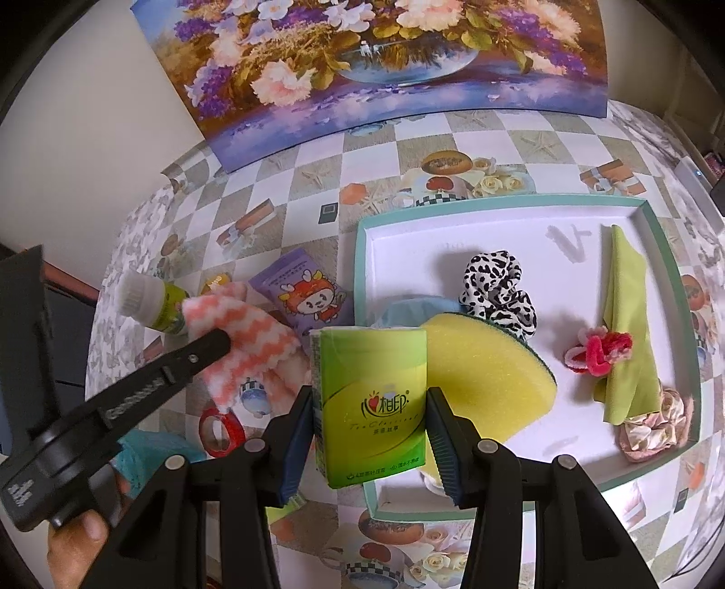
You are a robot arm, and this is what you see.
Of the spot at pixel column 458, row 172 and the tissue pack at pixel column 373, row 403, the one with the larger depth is the spot at pixel column 458, row 172.
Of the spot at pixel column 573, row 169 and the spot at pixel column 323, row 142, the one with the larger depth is the spot at pixel column 323, row 142.
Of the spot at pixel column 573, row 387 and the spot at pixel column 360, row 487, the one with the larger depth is the spot at pixel column 360, row 487.
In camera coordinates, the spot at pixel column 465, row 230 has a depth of 220 mm.
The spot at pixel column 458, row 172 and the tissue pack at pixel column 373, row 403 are 244 mm apart.
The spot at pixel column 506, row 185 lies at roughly 221 mm from the camera.
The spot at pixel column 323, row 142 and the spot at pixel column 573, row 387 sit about 386 mm from each other.
